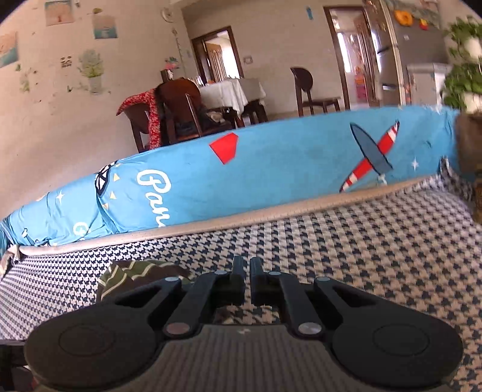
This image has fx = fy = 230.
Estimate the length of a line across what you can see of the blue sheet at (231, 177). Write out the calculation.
Real span ≈ 17.0 cm
Edge pixels: (223, 133), (239, 213)
Span in pixels = √((239 − 223)² + (213 − 133)²) = 82 px
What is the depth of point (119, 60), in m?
1.58
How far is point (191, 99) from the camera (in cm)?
135.3
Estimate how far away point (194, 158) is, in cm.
45.0
